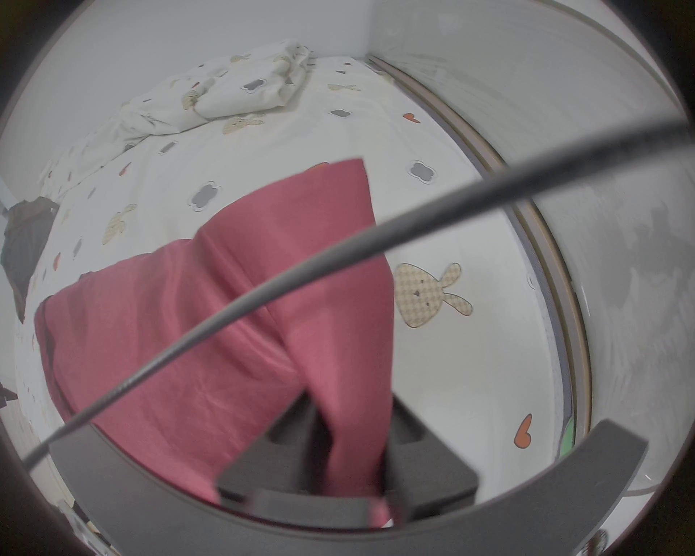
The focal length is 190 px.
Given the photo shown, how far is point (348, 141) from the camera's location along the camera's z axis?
239 millimetres

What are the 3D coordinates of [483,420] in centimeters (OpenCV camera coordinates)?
(13.0, 13.6, 12.7)

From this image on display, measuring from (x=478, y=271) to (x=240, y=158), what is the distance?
1.099 feet

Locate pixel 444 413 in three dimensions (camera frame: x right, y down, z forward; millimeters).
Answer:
(85, 117, 129)

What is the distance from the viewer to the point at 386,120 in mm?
278

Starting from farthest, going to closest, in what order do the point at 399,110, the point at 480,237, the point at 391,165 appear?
1. the point at 399,110
2. the point at 391,165
3. the point at 480,237

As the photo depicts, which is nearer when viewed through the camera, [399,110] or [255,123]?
[255,123]

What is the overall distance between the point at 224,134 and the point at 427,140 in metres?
0.350

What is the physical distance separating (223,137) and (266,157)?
0.407ft

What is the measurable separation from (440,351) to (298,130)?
34.6 centimetres

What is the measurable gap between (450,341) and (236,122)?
461 mm

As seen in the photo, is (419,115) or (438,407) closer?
(438,407)

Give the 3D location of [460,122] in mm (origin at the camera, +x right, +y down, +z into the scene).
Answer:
(230, -314, 273)

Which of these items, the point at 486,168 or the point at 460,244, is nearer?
the point at 460,244

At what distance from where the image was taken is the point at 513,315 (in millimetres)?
166

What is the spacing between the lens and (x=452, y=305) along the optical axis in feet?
0.536

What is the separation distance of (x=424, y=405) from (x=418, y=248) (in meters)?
0.144

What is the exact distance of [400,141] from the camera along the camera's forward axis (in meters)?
0.254

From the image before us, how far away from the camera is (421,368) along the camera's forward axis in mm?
142

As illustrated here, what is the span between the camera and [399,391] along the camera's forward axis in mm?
135

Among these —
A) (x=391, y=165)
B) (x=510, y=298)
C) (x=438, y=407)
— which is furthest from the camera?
(x=391, y=165)

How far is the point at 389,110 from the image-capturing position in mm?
299

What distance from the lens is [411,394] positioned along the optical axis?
0.440ft
